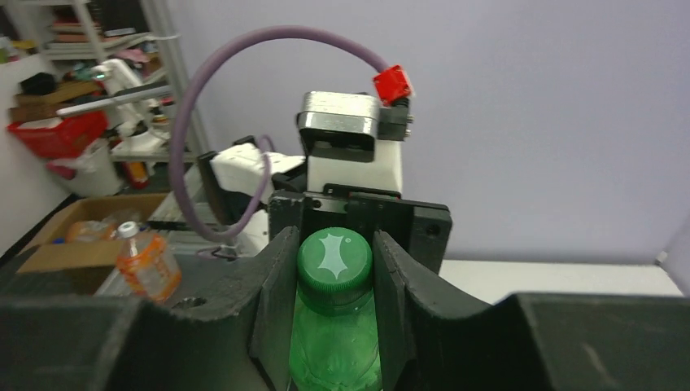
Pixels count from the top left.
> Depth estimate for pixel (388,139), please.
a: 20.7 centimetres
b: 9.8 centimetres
a
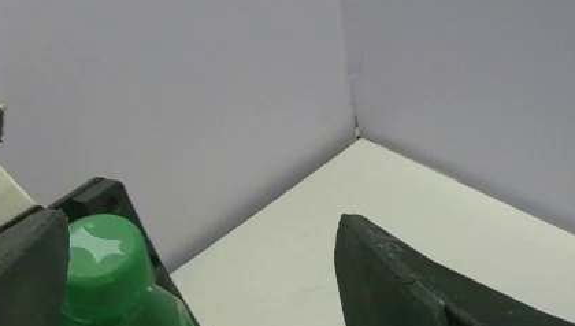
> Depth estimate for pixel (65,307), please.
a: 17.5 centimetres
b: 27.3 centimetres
a
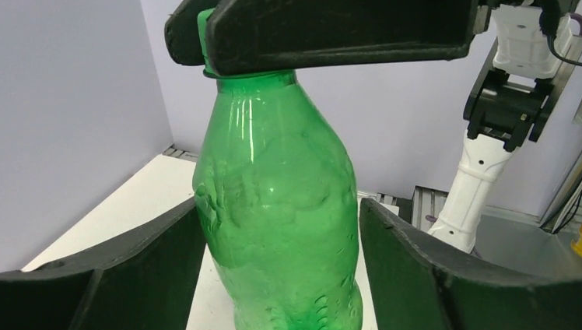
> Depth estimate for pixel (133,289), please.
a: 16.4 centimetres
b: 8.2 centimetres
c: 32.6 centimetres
b
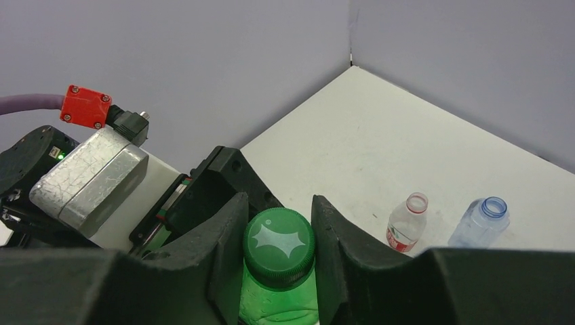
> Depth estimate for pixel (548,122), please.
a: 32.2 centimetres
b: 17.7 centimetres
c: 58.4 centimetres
c
